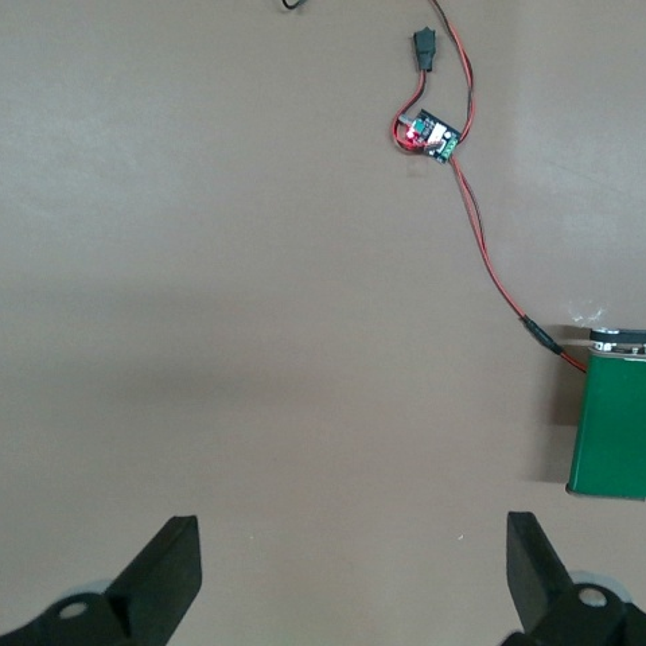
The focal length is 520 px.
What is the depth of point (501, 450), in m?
0.609
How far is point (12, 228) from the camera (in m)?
0.546
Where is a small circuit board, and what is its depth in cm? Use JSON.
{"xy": [428, 131], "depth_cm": 52.9}
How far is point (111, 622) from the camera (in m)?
0.100
